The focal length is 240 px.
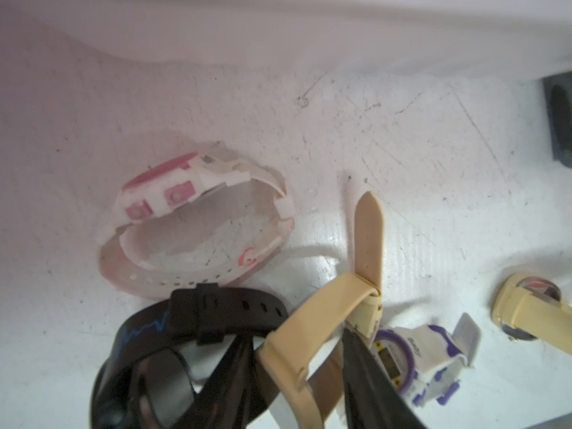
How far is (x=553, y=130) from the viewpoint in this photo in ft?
0.36

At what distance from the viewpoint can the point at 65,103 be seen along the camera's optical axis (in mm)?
91

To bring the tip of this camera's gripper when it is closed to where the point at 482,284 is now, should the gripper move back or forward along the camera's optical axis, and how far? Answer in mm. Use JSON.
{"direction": "forward", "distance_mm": 29}

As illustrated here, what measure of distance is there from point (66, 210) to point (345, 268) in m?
0.12

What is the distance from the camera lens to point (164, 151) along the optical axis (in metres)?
0.10

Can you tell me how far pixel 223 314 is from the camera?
0.08 m

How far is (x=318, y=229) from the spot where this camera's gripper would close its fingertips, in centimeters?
4.6

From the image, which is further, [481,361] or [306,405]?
[481,361]

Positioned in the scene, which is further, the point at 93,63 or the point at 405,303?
the point at 405,303

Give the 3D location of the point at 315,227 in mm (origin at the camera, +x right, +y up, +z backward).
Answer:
(14, -5, -110)

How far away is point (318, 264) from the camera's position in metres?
0.11

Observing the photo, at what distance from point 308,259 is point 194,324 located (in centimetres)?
5.4

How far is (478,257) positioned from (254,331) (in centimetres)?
11.9

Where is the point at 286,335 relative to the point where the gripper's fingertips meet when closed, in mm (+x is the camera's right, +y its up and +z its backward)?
(-4, 12, 17)

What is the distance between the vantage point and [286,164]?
103 mm

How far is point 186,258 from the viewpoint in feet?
0.35

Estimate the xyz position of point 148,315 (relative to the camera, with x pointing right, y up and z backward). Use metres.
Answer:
(-0.047, -0.032, -0.085)

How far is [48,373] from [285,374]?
0.368ft

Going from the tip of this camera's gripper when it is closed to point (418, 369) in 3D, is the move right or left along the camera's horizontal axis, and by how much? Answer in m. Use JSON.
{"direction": "right", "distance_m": 0.051}

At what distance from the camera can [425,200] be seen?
0.11 metres

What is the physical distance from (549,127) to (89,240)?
0.21 m

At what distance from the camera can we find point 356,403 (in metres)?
0.07

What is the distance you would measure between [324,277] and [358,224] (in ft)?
0.10

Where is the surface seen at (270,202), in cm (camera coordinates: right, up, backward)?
(-0.6, 0.5, -10.4)

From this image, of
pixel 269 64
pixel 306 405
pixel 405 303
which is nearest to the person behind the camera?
pixel 306 405

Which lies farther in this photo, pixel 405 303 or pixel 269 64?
pixel 405 303

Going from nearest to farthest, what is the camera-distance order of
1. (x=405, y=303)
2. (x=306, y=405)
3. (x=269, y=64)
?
(x=306, y=405), (x=269, y=64), (x=405, y=303)
